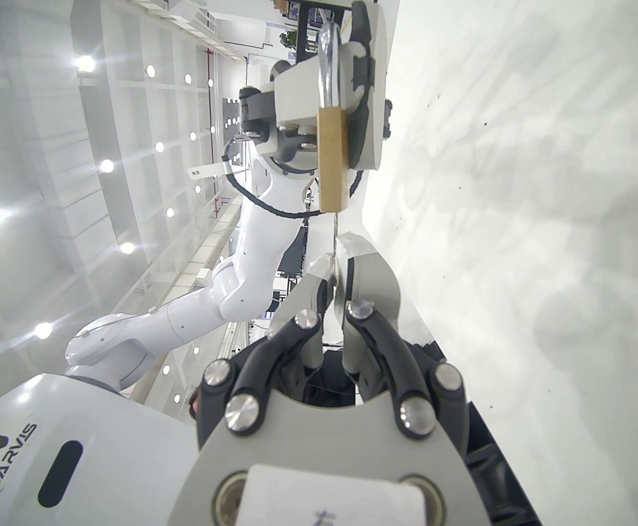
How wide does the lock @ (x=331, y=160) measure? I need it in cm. 1.0 centimeters.
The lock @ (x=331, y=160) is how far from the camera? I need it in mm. 87 millimeters.
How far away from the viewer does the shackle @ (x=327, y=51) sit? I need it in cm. 7.6 centimeters.
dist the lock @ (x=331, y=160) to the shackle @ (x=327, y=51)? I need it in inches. 1.3 inches.
